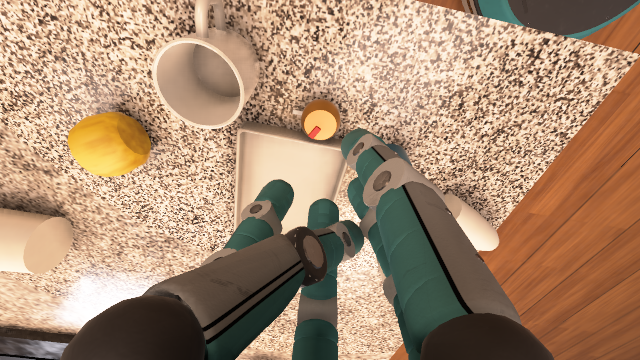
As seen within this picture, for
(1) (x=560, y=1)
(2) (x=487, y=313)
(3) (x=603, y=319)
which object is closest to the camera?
(2) (x=487, y=313)

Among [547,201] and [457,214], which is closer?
[457,214]

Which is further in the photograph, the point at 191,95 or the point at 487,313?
the point at 191,95

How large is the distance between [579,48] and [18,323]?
1.368 m

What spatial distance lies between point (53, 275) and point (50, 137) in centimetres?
41.2

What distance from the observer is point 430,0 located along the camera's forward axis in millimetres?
1073

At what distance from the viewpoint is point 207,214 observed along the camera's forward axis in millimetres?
503

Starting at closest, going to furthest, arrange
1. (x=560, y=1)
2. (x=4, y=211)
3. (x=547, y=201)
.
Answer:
(x=4, y=211) → (x=560, y=1) → (x=547, y=201)

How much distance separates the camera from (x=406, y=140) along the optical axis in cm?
40.3

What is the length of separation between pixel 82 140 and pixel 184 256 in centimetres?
32.2

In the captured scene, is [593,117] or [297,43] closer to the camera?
[297,43]

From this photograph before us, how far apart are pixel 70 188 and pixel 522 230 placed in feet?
7.299

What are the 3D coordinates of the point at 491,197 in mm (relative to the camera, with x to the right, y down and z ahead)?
(288, 29, 461)

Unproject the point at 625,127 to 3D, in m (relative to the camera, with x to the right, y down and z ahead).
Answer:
(1.514, -0.260, 1.359)

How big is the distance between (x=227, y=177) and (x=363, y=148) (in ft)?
1.253

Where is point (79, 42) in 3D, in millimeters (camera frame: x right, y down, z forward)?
(-295, -169, 336)

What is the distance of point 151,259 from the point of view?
58.7 centimetres

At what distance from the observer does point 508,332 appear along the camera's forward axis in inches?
1.53

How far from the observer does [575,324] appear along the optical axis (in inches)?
97.48

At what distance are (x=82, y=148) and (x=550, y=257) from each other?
258.1cm

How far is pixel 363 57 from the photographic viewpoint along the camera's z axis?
33.7cm

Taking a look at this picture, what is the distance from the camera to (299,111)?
370mm

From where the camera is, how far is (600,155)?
1455mm
